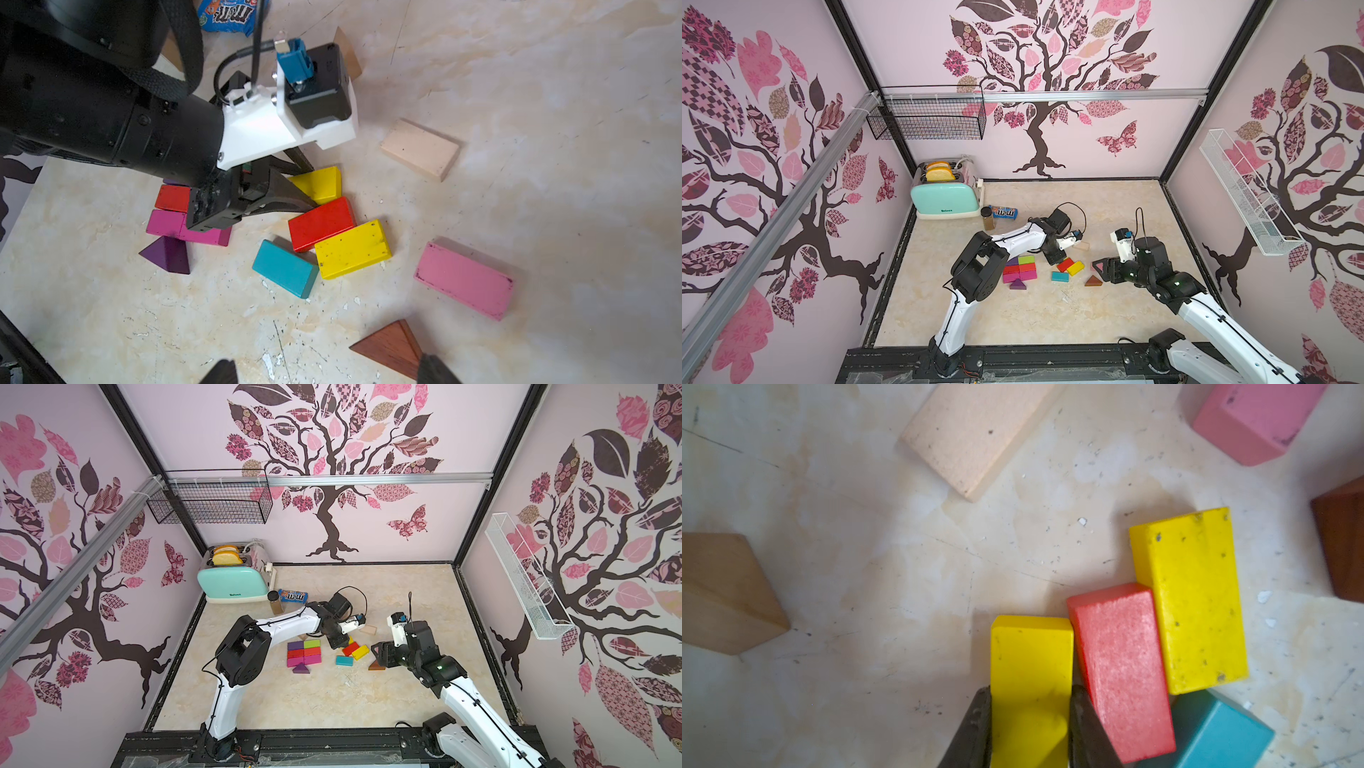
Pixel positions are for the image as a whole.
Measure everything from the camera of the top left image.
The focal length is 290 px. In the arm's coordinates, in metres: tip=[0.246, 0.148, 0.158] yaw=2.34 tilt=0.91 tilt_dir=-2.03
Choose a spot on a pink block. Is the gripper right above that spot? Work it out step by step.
Pink block: pixel (464, 281)
Where the gripper would land: (395, 352)
Offset right in the picture ~ 0.050 m
Offset up in the picture ~ 0.045 m
Picture right, in the arm's axes = (cos(yaw), sin(yaw)) = (cos(2.34), sin(2.34)) = (-0.696, 0.718)
Picture up, in the arm's axes = (-sin(yaw), cos(yaw)) = (-0.718, -0.696)
Move = offset right * picture right + offset up * picture up = 0.050 * (-0.696, 0.718) + 0.045 * (-0.718, -0.696) = (-0.067, 0.005) m
New position = tip + move = (0.246, 0.148) + (-0.067, 0.005) = (0.179, 0.153) m
Length of the move = sqrt((-0.067)**2 + 0.005**2) = 0.067 m
Lined up (within 0.02 m)? 0.067 >= 0.02, so no
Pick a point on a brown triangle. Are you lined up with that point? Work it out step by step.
Brown triangle: pixel (392, 348)
Where the gripper would land: (395, 352)
Offset right in the picture ~ -0.003 m
Offset up in the picture ~ 0.003 m
Picture right, in the arm's axes = (cos(yaw), sin(yaw)) = (cos(2.34), sin(2.34)) = (-0.696, 0.718)
Picture up, in the arm's axes = (-sin(yaw), cos(yaw)) = (-0.718, -0.696)
Move = offset right * picture right + offset up * picture up = -0.003 * (-0.696, 0.718) + 0.003 * (-0.718, -0.696) = (0.000, -0.004) m
New position = tip + move = (0.246, 0.148) + (0.000, -0.004) = (0.246, 0.144) m
Length of the move = sqrt(0.000**2 + (-0.004)**2) = 0.004 m
Lined up (within 0.02 m)? 0.004 < 0.02, so yes
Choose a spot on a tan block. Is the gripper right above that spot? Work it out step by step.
Tan block: pixel (419, 150)
Where the gripper would land: (395, 352)
Offset right in the picture ~ 0.030 m
Offset up in the picture ~ 0.149 m
Picture right, in the arm's axes = (cos(yaw), sin(yaw)) = (cos(2.34), sin(2.34)) = (-0.696, 0.718)
Picture up, in the arm's axes = (-sin(yaw), cos(yaw)) = (-0.718, -0.696)
Move = offset right * picture right + offset up * picture up = 0.030 * (-0.696, 0.718) + 0.149 * (-0.718, -0.696) = (-0.128, -0.082) m
New position = tip + move = (0.246, 0.148) + (-0.128, -0.082) = (0.118, 0.066) m
Length of the move = sqrt((-0.128)**2 + (-0.082)**2) = 0.152 m
Lined up (within 0.02 m)? 0.152 >= 0.02, so no
